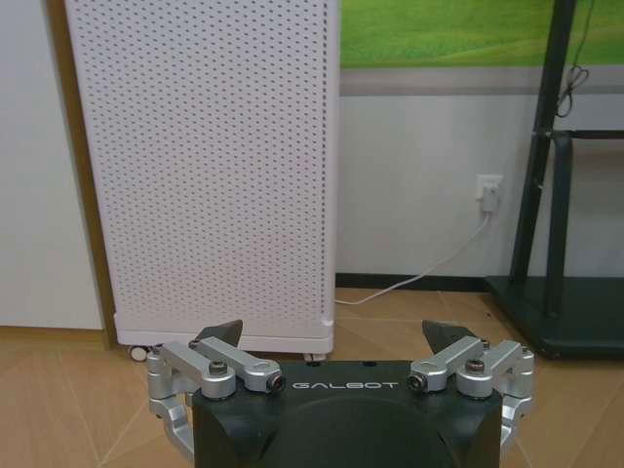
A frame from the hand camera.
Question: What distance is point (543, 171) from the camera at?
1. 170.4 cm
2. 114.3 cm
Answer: 2. 114.3 cm

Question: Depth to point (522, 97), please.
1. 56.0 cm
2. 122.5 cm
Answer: 2. 122.5 cm

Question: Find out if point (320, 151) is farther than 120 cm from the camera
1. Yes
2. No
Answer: 2. No

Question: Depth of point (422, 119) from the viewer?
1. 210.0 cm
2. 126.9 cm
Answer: 2. 126.9 cm

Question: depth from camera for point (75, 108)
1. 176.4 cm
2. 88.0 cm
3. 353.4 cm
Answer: 2. 88.0 cm

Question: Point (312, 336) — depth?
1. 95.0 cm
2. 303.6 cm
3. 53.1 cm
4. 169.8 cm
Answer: 1. 95.0 cm

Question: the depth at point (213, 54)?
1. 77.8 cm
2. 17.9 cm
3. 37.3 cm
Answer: 1. 77.8 cm

